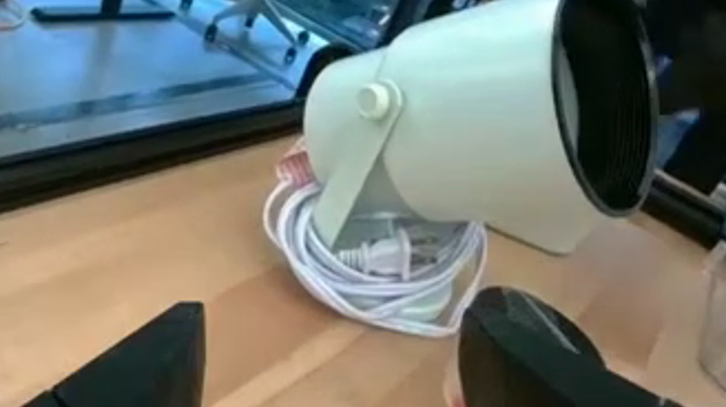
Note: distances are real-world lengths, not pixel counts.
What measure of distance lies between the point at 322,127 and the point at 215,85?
259.5 centimetres

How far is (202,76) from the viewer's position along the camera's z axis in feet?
9.557

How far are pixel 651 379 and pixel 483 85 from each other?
247 millimetres

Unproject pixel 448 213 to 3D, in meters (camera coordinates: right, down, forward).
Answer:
(0.041, 0.005, 0.369)

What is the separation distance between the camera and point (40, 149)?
0.362m

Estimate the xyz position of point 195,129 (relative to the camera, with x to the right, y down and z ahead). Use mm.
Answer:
(-112, -49, 468)

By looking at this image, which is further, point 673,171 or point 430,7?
point 430,7

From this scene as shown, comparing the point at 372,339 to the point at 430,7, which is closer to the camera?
the point at 372,339

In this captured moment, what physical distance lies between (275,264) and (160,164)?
0.101 meters

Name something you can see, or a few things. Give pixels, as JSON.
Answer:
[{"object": "coiled white cord", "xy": [372, 259]}]

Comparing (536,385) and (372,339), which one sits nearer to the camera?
(536,385)

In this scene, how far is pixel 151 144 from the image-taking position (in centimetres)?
42.7

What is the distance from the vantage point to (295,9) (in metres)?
3.732

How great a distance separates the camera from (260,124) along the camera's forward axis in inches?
20.38

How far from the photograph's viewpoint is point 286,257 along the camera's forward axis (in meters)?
0.373

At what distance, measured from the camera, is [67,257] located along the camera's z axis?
0.327m

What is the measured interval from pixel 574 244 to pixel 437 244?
0.205m

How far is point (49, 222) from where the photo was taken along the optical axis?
1.125ft
